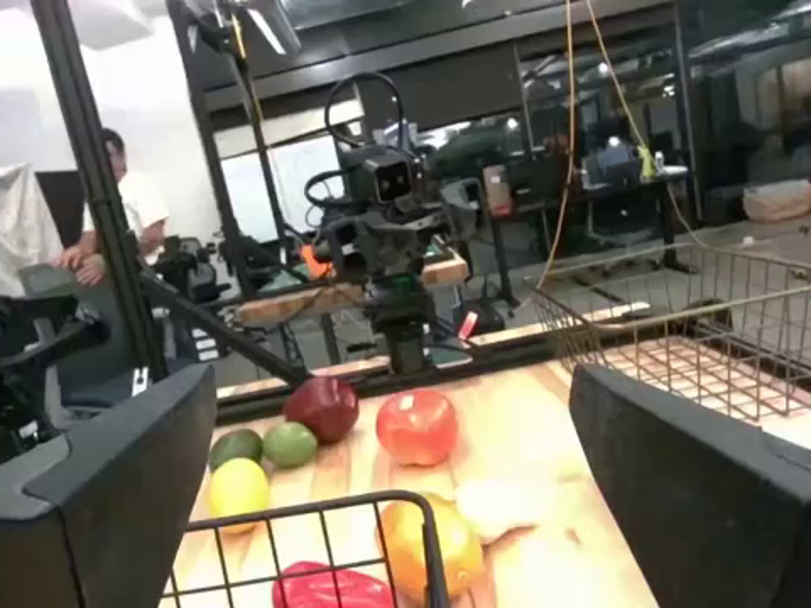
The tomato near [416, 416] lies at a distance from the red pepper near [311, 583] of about 0.235 metres.
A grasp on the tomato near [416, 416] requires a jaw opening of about 0.077 metres.
